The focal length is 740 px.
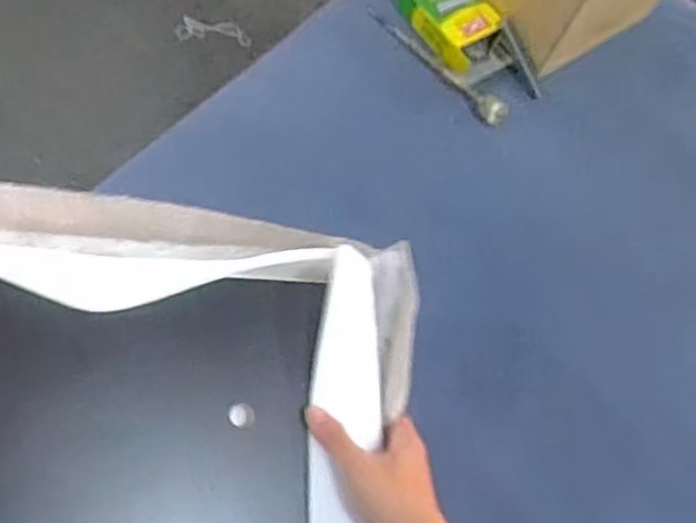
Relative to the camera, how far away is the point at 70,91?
70.76 inches

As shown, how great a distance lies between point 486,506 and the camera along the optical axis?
30.93 inches

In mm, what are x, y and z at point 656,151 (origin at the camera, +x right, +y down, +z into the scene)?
(346, -119, 990)

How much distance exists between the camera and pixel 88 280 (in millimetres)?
598

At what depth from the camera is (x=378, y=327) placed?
2.258ft

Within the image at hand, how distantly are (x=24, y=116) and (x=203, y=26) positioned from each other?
49.8cm

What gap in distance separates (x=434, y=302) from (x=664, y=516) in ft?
0.968

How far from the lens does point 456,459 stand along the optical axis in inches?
31.63

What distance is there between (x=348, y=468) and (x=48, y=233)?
0.321 m

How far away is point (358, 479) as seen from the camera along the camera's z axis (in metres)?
0.586

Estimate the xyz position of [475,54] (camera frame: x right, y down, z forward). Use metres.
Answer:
(0.136, -0.236, 0.963)

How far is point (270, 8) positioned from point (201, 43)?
19.2 centimetres

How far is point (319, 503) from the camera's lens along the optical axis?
604 millimetres

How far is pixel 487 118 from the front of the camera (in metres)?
0.916

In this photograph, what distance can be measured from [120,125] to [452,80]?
108.5 centimetres

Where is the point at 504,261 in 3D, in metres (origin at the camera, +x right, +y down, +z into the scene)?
(0.159, 0.006, 0.862)

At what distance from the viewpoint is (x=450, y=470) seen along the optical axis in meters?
0.807
